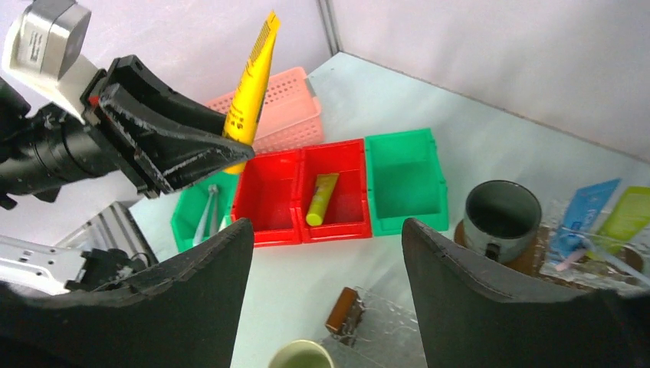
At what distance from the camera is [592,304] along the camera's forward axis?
1.73 inches

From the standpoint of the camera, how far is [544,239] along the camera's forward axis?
0.467m

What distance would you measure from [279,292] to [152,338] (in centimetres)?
50.6

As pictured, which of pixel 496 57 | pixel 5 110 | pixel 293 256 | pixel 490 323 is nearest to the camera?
pixel 490 323

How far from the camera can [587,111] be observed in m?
0.567

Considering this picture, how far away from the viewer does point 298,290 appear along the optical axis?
1.770 ft

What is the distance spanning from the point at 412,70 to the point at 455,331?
81.8 cm

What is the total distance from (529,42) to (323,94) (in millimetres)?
457

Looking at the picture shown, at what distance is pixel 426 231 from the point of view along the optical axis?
11.9cm

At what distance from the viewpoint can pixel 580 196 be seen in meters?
0.354

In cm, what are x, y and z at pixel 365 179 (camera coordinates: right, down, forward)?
(6.2, -0.9, 54.1)

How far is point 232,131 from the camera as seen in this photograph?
294 millimetres

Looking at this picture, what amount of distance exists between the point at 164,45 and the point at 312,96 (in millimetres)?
336

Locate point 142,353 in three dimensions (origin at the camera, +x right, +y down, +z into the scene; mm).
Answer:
(-36, 33, 63)

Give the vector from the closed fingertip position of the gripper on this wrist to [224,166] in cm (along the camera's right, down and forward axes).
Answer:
(-9.3, -3.4, 15.2)

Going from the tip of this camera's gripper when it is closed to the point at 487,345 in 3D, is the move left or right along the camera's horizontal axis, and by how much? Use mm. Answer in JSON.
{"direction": "right", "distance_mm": 35}

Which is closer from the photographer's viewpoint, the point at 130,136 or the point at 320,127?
the point at 130,136

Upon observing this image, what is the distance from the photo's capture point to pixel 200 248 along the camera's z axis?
105 mm

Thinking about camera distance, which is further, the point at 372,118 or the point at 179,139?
the point at 372,118

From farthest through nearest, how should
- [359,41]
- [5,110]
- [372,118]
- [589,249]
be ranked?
1. [359,41]
2. [372,118]
3. [589,249]
4. [5,110]

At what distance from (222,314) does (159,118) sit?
20.6cm

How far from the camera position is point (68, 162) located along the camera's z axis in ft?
0.867

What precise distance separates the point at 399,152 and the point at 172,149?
17.21 inches

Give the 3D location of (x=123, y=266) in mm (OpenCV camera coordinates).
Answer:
(-316, 125, 505)

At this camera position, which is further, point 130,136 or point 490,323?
point 130,136

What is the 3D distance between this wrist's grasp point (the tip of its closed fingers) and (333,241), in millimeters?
437

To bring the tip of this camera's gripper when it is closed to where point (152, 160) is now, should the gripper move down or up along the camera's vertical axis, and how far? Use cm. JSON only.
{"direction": "up", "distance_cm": 3.8}
